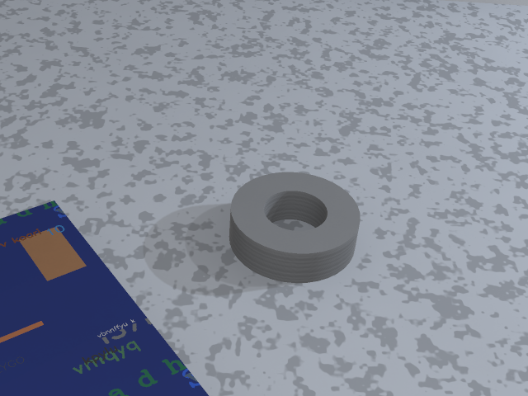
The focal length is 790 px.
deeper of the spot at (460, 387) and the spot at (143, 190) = The spot at (143, 190).
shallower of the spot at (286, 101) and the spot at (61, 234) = The spot at (61, 234).
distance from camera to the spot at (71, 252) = 0.36 m.
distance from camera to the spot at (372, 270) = 0.39 m.
